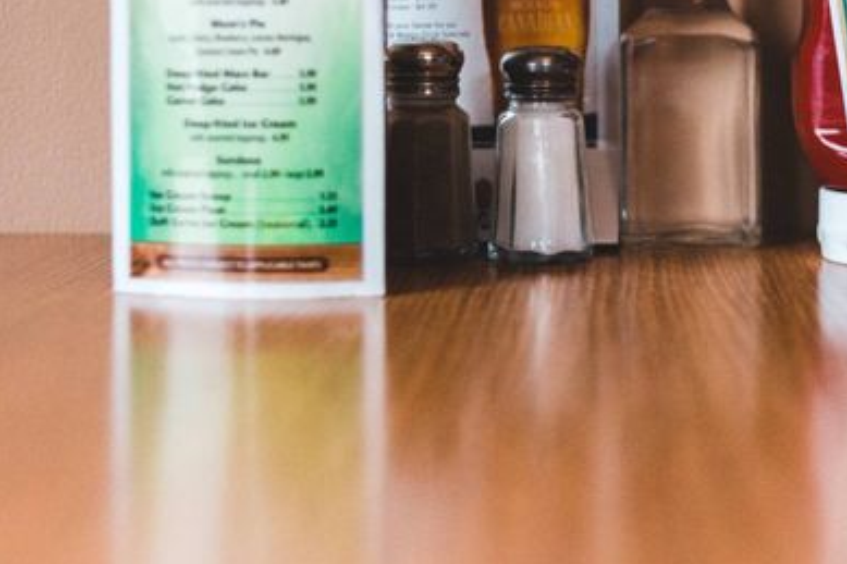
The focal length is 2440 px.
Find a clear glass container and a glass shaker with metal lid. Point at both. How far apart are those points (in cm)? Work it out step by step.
Clear glass container: at (689, 83), depth ≈ 99.5 cm
Glass shaker with metal lid: at (541, 160), depth ≈ 94.1 cm
Offset across the image ≈ 6.5 cm
Depth offset = 99.5 - 94.1 = 5.4 cm
Distance = sqrt(offset across the image^2 + depth offset^2) = sqrt(6.5^2 + 5.4^2) = 8.5 cm
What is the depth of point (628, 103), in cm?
99.7
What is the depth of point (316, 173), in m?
0.874
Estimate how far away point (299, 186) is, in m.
0.874
